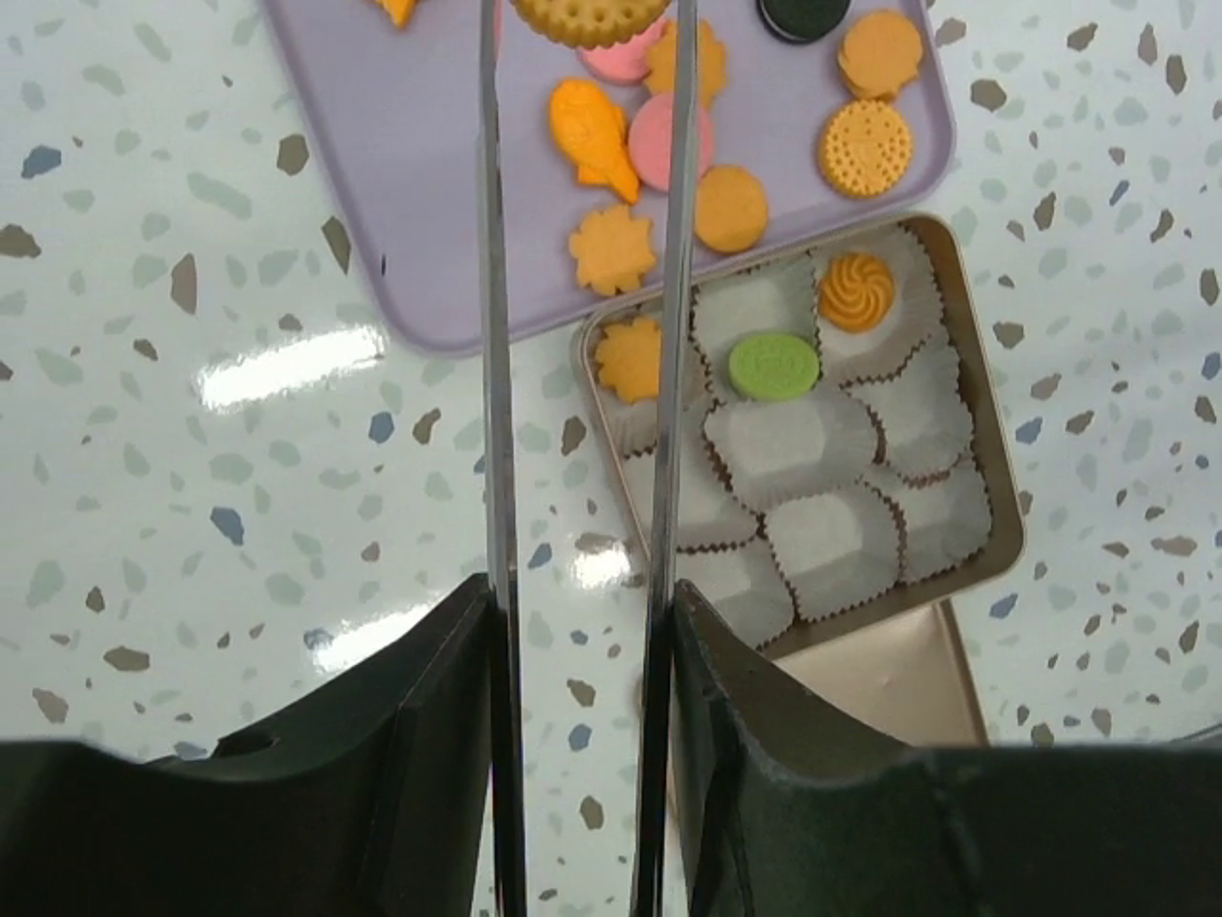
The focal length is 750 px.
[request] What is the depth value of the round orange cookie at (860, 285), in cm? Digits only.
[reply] 37.9
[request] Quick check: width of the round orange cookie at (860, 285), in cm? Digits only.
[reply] 3.9
